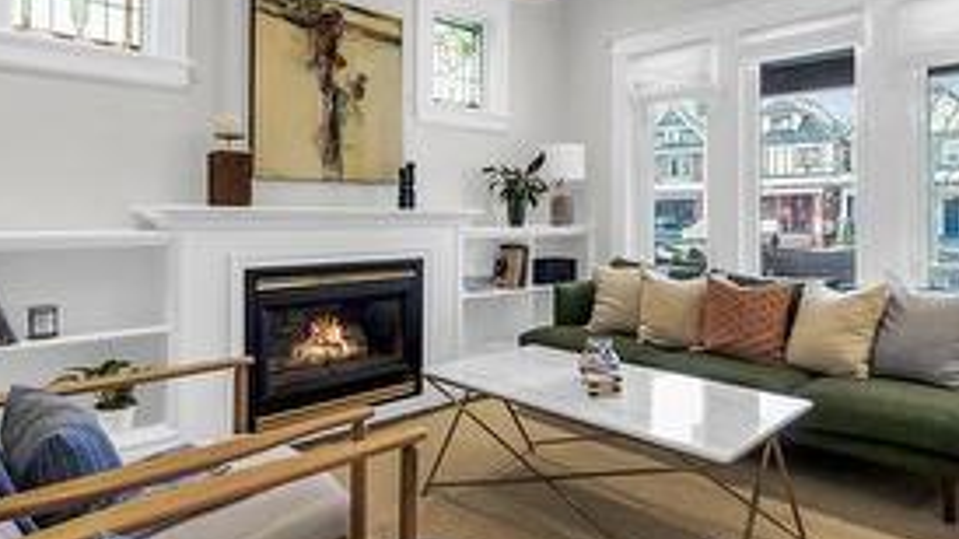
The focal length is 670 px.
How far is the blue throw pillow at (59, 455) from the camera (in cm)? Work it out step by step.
Edges: (39, 388), (39, 525)
True size ≈ 29.1 cm
Size in the image = 525 − 388 = 137 px
Depth = focal length × true size ÷ size in the image = 670 × 29.1 ÷ 137 = 142.3 cm
